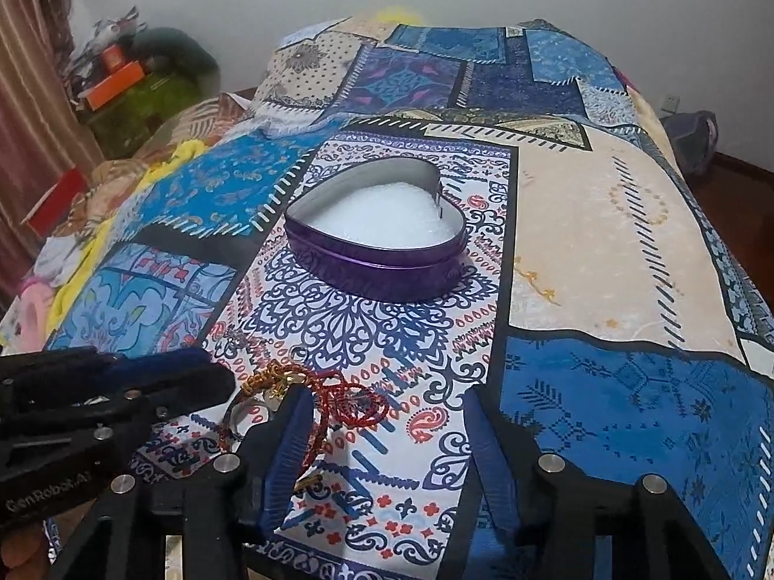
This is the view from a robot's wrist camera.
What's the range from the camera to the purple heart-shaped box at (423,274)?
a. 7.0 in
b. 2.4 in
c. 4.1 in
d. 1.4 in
a.
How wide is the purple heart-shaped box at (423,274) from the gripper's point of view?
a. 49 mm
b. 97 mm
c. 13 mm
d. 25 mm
b.
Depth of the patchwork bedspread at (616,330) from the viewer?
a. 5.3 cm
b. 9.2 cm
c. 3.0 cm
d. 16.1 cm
d.
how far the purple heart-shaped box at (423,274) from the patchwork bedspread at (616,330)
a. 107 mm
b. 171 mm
a.
